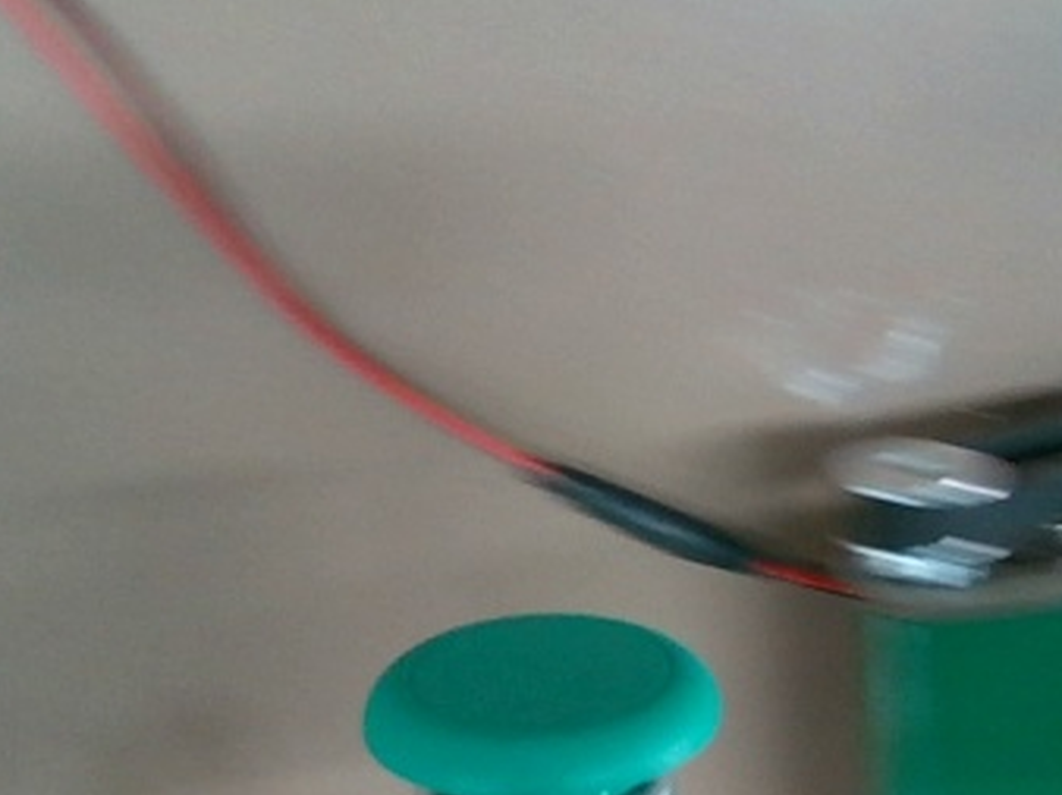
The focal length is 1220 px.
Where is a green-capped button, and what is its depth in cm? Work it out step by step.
Position in the image: (520, 711)
Edge pixels: (366, 716), (721, 716)
Span in pixels = 721 - 366 = 355 px
Real span ≈ 4.1 cm
Distance from the camera = focal length · real span / span in pixels = 1220 · 4.1 / 355 = 14.1 cm
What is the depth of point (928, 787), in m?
0.254
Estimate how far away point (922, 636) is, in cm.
24.0
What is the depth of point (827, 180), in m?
0.274
